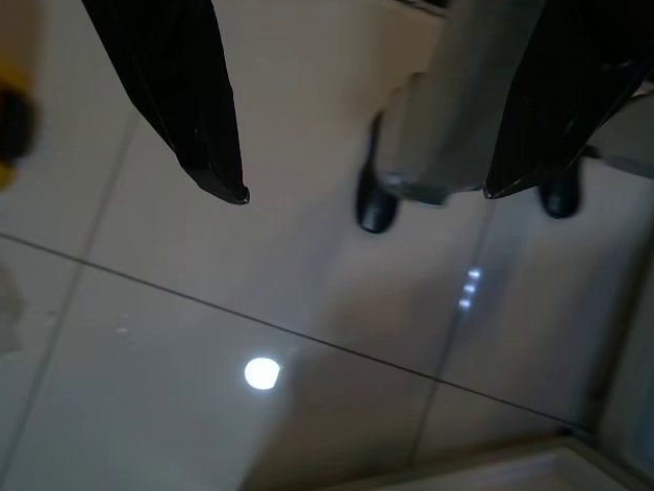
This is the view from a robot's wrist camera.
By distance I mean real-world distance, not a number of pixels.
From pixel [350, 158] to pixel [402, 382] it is 34 centimeters.
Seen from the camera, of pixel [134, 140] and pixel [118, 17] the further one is pixel [134, 140].
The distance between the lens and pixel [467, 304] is 62 centimeters.
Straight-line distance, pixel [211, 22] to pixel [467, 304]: 60 centimeters.
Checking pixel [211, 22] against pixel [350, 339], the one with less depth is pixel [211, 22].
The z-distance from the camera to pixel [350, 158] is 62 centimeters.
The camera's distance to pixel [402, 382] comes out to 62 centimeters.
